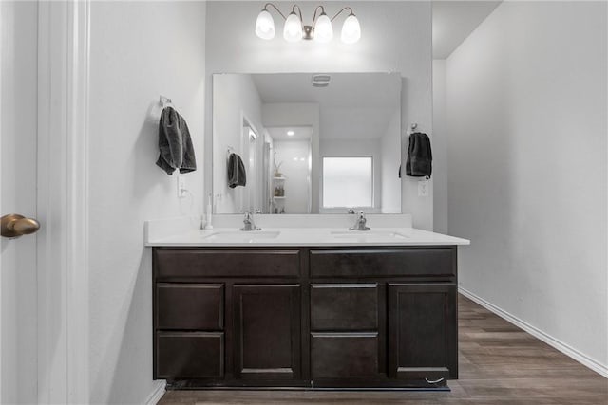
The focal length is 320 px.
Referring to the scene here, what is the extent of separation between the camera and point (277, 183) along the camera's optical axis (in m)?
2.29

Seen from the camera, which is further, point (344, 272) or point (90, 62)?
point (344, 272)

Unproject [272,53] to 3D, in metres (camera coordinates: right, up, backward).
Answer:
(-0.23, 1.09, -2.32)

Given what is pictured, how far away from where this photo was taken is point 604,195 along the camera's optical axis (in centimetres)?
183

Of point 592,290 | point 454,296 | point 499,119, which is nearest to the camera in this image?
point 454,296

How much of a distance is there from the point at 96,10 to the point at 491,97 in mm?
3039

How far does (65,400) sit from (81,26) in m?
1.25

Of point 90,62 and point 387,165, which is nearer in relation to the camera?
point 90,62

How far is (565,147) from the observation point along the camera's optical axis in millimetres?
2102

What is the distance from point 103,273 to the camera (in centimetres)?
122

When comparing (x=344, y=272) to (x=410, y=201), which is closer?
(x=344, y=272)

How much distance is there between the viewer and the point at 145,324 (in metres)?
1.54

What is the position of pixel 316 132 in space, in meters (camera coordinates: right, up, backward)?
(0.09, 0.51, -2.29)

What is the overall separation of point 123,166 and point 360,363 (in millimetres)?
1441

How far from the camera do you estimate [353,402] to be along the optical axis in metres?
1.59

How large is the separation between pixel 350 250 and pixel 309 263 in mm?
217

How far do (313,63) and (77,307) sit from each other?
2022 mm

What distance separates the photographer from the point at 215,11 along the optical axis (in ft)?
7.63

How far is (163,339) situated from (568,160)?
2655 millimetres

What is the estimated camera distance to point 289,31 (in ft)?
7.22

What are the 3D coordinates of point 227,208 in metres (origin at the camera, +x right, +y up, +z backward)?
(-0.55, -0.04, -2.31)

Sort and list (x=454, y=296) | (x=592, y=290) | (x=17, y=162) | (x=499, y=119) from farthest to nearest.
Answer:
1. (x=499, y=119)
2. (x=592, y=290)
3. (x=454, y=296)
4. (x=17, y=162)

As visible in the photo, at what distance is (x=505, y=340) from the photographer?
2297 mm
